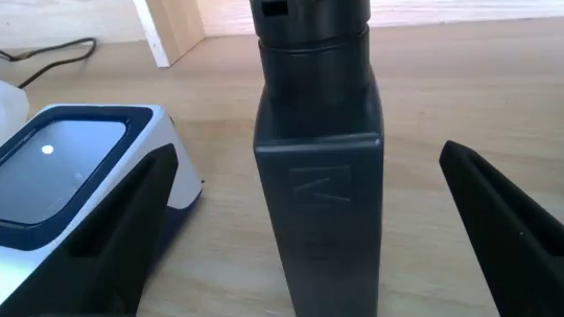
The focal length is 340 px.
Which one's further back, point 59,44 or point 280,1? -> point 59,44
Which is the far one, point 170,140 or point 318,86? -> point 170,140
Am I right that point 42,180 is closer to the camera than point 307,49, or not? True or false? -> false
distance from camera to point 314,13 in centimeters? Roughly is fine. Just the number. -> 8
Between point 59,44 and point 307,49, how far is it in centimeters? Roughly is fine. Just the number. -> 65
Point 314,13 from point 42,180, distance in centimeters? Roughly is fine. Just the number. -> 15
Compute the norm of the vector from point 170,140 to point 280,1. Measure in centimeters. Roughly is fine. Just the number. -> 13
